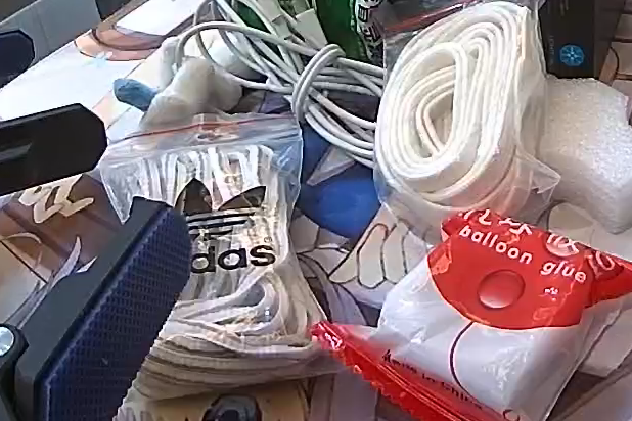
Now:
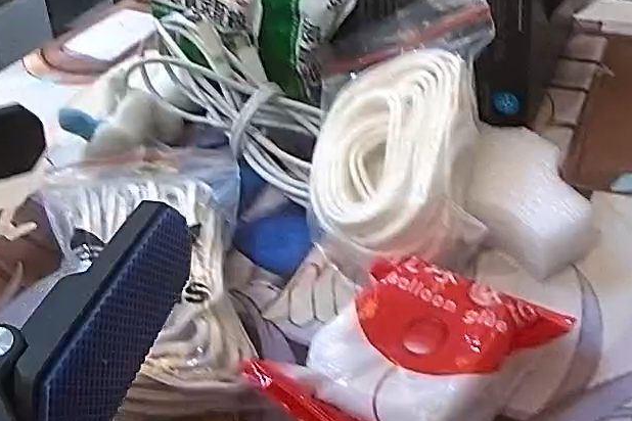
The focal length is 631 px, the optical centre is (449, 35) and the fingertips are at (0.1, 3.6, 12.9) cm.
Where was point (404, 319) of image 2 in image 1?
[479, 273]
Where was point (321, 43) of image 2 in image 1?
[381, 1]
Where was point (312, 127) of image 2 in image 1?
[375, 86]
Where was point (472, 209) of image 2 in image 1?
[545, 159]
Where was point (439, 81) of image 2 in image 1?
[504, 31]
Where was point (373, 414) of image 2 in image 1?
[450, 373]
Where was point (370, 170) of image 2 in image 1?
[438, 124]
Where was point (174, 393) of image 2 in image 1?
[240, 361]
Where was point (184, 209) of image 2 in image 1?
[246, 174]
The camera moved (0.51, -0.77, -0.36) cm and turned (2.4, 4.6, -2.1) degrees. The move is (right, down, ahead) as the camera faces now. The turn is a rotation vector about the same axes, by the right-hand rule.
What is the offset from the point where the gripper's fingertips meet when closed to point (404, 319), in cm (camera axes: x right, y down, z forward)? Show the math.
Match in image 1: (479, 273)
Lens distortion: too large to triangulate
Depth by eye ≈ 15.3 cm
Right of the camera ≈ -1.2 cm
Down from the camera ≈ 7.5 cm
From the fingertips = (right, down, depth) - fingertips = (-1.2, 7.5, 15.3) - (0.1, 3.6, 12.9) = (-1.3, 3.9, 2.4) cm
Between the fingers? no
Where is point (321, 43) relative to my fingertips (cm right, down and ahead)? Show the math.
Match in image 1: (381, 1)
Lens distortion: small
Without the rotation = (381, 1) rotated by (-2.4, -4.6, 2.1) degrees = (330, 24)
Shift in y = 24 - 43 = -19 px
Pixels from centre = 24 - 35 = -11 px
Depth = (focal length × move down - pixels from centre × move ahead) / shift = (631 × (-0.77) - (-11) × (-0.36)) / (-19) = (-485.87 - 3.96) / (-19) = -489.83 / (-19) = 25.8 cm
Right of the camera = (x - centre x) × depth / focal length = (321 - 449) × 25.8 / 631 = -5.2 cm
Down from the camera = (y - centre y) × depth / focal length = (43 - 35) × 25.8 / 631 = 0.3 cm
From the fingertips = (right, down, depth) - fingertips = (-5.2, 0.3, 25.8) - (0.1, 3.6, 12.9) = (-5.3, -3.3, 12.9) cm
Between the fingers? no
